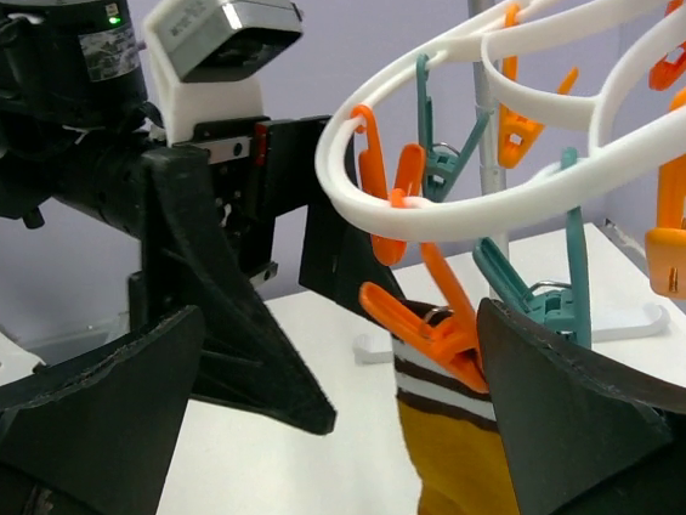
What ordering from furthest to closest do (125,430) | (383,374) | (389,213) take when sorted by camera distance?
(383,374), (389,213), (125,430)

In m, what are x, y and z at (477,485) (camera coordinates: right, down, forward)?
(0.061, 0.102, 0.214)

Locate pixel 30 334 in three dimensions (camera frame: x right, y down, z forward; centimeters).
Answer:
(-54.6, 13.5, 84.9)

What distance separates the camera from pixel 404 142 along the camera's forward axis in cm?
67.6

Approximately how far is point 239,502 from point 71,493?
0.468 m

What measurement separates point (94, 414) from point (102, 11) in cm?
19.0

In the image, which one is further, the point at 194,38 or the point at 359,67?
the point at 359,67

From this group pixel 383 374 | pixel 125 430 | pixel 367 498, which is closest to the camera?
pixel 125 430

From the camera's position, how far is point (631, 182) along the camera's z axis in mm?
680

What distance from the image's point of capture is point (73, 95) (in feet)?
0.722

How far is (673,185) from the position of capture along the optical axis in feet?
0.411

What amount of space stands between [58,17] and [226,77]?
75 millimetres

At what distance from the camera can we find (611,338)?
0.554 meters

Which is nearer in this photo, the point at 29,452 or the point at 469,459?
the point at 29,452

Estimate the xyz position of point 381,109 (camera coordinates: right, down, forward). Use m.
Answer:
(0.053, -0.201, 0.649)

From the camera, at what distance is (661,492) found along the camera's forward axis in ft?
0.199

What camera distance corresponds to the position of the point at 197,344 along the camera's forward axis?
0.147 meters

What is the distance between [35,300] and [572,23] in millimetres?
885

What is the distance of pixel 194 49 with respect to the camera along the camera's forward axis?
177 mm

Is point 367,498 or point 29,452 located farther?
point 367,498

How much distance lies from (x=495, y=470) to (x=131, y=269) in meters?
0.711

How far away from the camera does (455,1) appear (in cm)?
57.9

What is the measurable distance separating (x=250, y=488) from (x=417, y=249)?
0.428 metres
